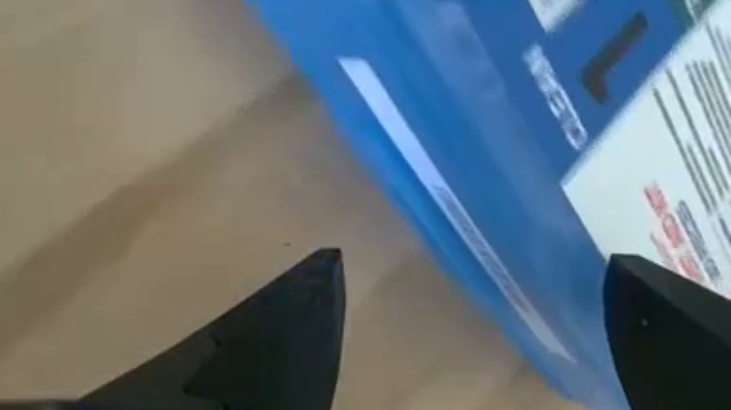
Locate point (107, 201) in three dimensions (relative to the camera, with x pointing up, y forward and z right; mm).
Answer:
(1, 91, -37)

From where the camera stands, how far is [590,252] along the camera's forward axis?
11.1 centimetres

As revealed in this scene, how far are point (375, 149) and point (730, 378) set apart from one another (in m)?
0.057

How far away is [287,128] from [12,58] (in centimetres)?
3.7

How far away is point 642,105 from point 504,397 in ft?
0.207

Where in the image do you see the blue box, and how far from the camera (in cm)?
[567,105], 10.2 cm

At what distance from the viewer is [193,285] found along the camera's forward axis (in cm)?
9.8

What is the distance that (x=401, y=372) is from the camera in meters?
0.114

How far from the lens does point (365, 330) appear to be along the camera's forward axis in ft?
0.360

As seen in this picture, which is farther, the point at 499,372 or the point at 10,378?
the point at 499,372

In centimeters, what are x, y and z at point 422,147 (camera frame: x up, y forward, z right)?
(0.9, 9.6, 0.9)

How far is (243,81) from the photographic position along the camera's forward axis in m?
0.093

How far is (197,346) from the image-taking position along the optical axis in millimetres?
72

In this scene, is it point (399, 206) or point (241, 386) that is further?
point (399, 206)

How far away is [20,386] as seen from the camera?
0.095 meters

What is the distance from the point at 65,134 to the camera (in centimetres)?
8.7

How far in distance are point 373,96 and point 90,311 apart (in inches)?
2.06
